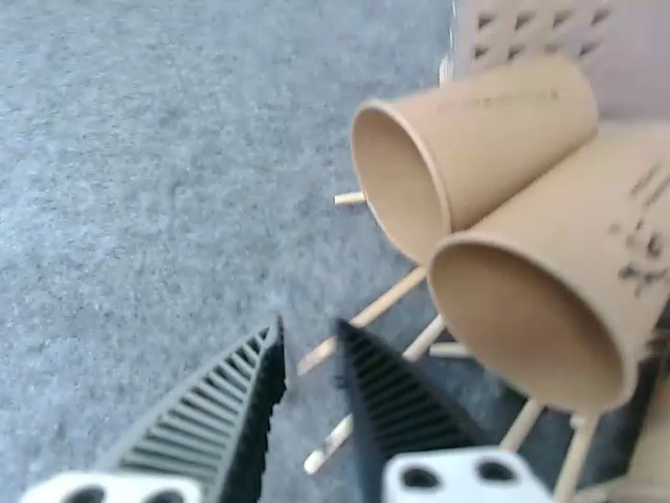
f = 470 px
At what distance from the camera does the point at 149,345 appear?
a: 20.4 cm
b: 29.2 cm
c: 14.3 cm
a
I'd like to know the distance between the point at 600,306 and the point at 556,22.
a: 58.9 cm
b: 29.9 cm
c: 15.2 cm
c
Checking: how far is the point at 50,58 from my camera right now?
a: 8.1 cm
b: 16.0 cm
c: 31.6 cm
c
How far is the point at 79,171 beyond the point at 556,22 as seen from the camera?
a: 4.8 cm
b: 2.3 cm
a
